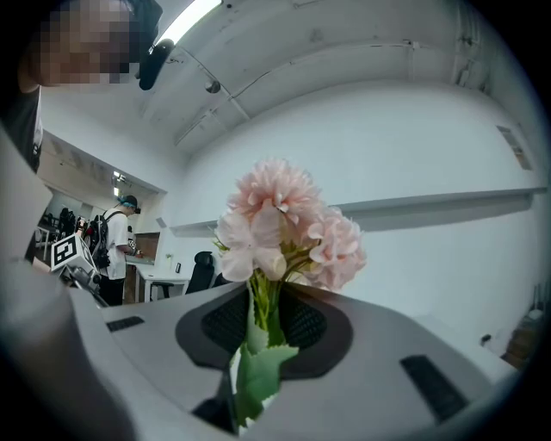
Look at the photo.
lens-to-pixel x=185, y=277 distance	4.9 feet
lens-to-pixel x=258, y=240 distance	0.3 feet
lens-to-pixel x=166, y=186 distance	6.5 feet
